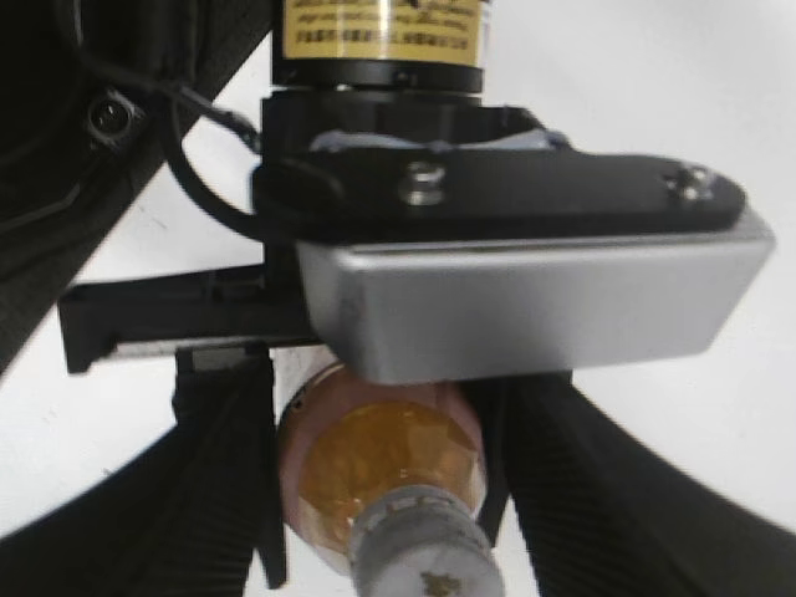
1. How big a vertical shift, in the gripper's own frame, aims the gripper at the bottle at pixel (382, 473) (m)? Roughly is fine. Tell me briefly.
You need 0.02 metres down.
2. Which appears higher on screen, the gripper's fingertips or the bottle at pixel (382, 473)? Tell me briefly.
The gripper's fingertips are higher in the photo.
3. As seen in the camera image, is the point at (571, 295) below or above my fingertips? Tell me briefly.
The point at (571, 295) appears above the fingertips in the camera image.
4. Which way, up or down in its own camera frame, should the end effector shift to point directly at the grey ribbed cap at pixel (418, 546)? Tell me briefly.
Move down in the image.
